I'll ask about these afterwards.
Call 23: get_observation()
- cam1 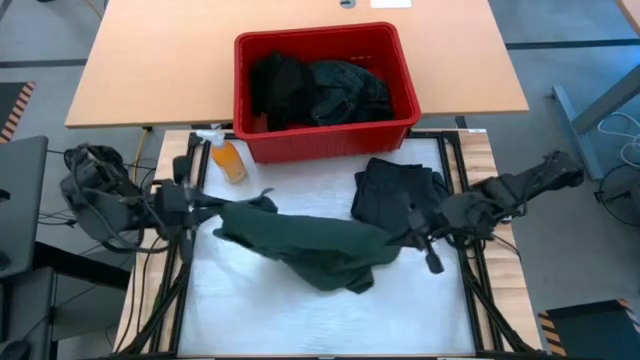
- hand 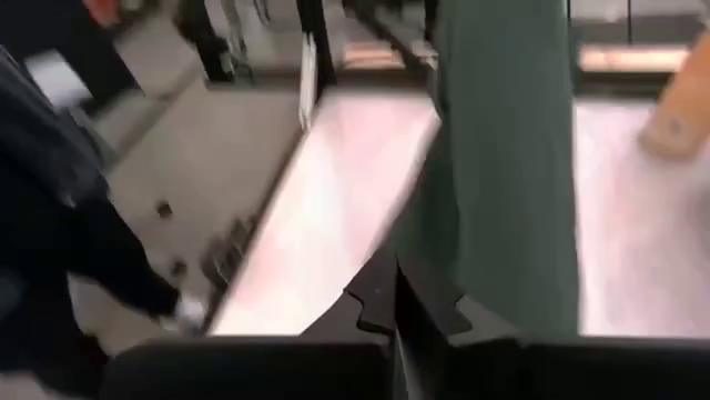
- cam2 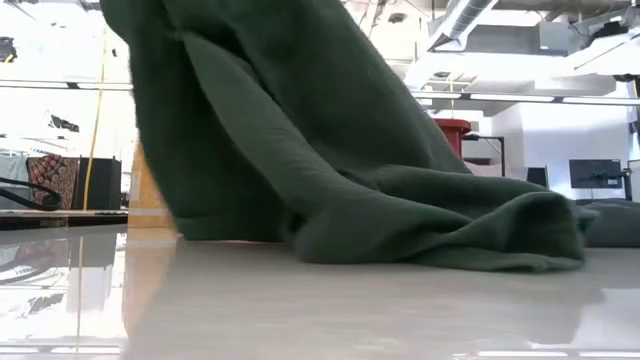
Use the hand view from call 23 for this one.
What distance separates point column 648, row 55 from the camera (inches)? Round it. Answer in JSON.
{"value_in": 24}

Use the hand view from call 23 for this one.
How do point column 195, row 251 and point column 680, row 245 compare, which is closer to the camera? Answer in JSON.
{"value": "point column 680, row 245"}

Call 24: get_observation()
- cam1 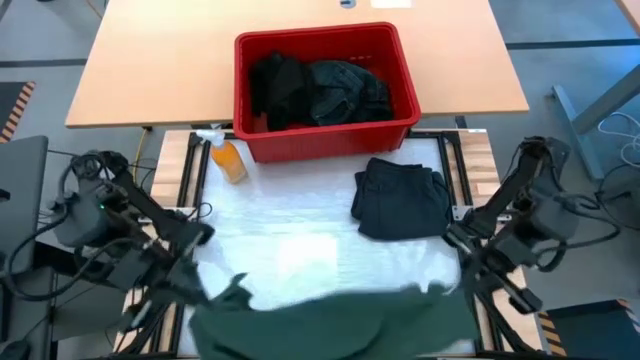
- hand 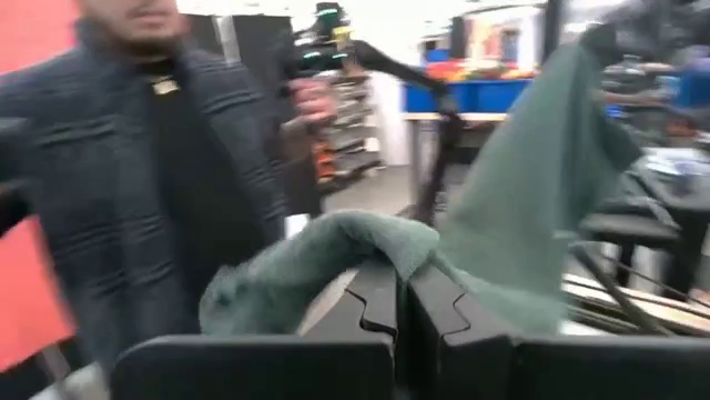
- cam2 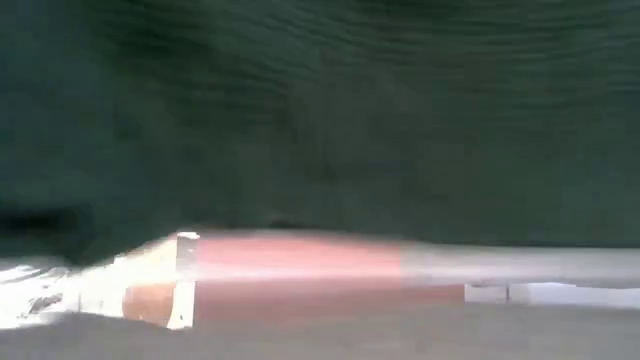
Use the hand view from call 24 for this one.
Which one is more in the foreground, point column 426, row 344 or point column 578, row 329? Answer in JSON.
{"value": "point column 426, row 344"}

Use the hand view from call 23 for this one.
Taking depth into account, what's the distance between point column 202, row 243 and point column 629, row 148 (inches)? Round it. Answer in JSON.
{"value_in": 59}

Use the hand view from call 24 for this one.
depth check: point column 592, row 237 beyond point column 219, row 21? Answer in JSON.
{"value": false}

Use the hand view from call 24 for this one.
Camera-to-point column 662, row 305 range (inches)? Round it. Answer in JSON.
{"value_in": 29}

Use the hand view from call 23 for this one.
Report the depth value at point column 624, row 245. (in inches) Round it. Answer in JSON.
{"value_in": 16}

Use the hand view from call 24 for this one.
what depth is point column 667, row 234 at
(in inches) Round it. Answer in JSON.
{"value_in": 36}

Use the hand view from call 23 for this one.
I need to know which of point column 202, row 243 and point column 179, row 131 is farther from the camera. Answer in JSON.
{"value": "point column 179, row 131"}

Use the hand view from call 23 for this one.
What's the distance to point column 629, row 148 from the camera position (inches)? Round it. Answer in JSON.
{"value_in": 20}

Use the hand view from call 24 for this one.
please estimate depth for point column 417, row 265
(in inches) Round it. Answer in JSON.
{"value_in": 3}

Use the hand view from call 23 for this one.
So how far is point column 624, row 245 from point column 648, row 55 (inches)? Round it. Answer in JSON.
{"value_in": 16}

